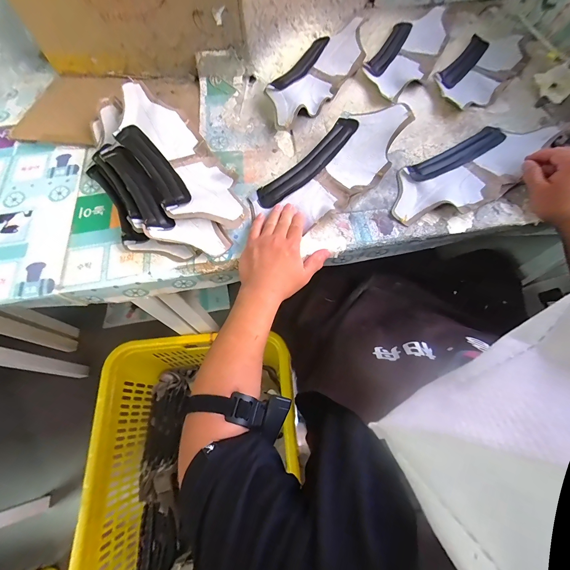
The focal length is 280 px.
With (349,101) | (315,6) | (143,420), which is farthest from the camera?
(143,420)

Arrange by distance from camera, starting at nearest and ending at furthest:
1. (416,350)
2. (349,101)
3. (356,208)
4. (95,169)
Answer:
(416,350)
(356,208)
(95,169)
(349,101)

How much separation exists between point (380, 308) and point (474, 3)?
2.790ft

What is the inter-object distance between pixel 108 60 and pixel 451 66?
31.20 inches

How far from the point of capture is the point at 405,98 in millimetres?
608

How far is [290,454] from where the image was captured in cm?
65.1

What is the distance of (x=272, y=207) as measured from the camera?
0.49 metres

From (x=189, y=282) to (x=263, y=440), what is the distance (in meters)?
0.28

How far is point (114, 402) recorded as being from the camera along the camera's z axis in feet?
2.51

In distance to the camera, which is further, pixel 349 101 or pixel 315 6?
pixel 315 6

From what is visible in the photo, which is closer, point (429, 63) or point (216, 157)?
point (216, 157)

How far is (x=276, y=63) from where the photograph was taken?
2.236ft

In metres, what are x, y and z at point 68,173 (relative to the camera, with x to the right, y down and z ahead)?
(-0.437, -0.225, 0.568)

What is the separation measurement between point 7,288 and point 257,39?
2.314 ft

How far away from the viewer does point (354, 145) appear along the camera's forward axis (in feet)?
1.70

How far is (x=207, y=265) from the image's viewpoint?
18.30 inches

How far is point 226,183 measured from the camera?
0.50 metres

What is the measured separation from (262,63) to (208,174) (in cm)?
35.8

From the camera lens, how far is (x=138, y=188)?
481 mm

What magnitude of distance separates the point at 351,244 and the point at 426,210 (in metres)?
0.14

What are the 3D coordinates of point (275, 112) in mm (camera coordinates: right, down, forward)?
(-21, -372, 606)

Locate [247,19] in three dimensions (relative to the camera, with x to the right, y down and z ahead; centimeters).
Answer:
(-7.9, -56.2, 59.5)

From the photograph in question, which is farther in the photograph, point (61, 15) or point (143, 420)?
point (143, 420)
